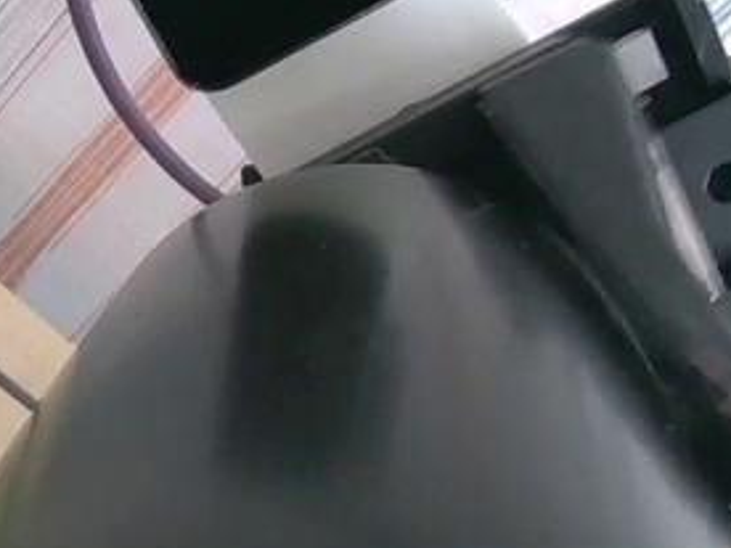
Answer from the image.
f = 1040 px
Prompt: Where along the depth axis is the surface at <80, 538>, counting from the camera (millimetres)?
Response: That's 61 millimetres.

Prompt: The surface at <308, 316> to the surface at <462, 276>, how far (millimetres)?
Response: The distance is about 19 millimetres.

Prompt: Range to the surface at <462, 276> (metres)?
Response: It's about 0.103 metres away.

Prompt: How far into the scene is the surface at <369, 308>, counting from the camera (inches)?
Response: Its depth is about 3.6 inches.

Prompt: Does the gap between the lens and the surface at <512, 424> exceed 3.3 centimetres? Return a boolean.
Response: true

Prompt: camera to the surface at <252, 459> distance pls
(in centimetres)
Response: Its depth is about 6.8 centimetres.

